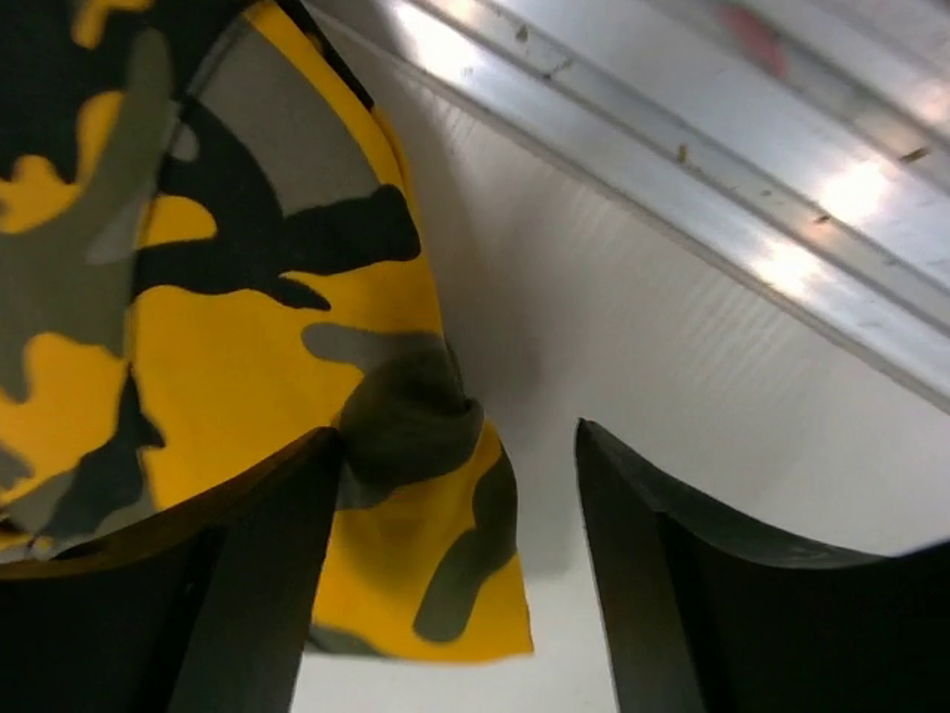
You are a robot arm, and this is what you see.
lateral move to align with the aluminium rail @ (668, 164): 0.06 m right
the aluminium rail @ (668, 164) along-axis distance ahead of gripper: 0.06 m
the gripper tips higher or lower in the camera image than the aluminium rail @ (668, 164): lower
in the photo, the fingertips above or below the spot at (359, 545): above
